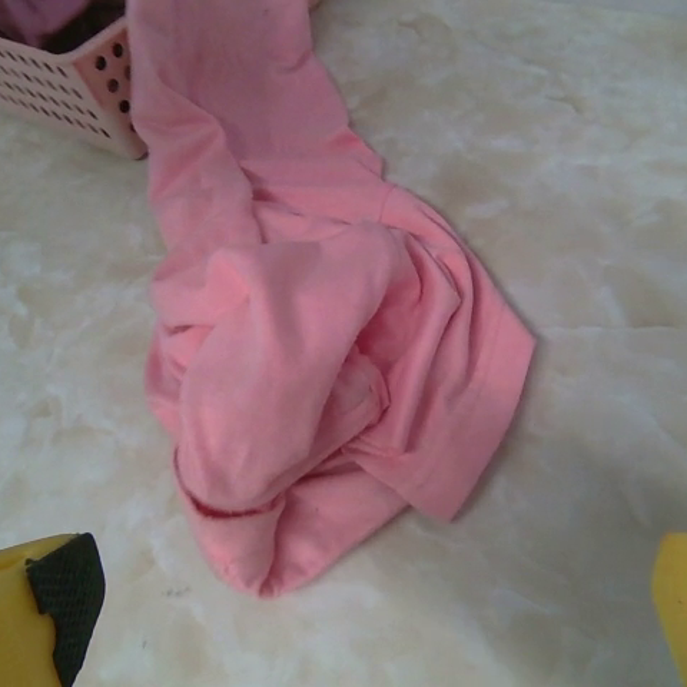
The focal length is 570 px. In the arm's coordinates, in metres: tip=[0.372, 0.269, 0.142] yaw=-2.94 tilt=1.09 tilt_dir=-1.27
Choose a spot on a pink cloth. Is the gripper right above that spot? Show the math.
Pink cloth: at (339, 358)
Where the gripper would land: (443, 663)
Gap right in the picture ~ -0.028 m
Gap up in the picture ~ 0.098 m
Picture right, in the arm's axes = (cos(yaw), sin(yaw)) = (cos(-2.94), sin(-2.94)) = (-0.980, -0.200)
Picture up, in the arm's axes = (-sin(yaw), cos(yaw)) = (0.200, -0.980)
Move = gap right * picture right + gap up * picture up = -0.028 * (-0.980, -0.200) + 0.098 * (0.200, -0.980) = (0.047, -0.090) m
Target = tip + move = (0.372, 0.269) + (0.047, -0.090) = (0.419, 0.179) m
Distance to move = sqrt(0.047**2 + (-0.090)**2) = 0.102 m
Lined up (within 0.02 m)? 0.102 >= 0.02, so no
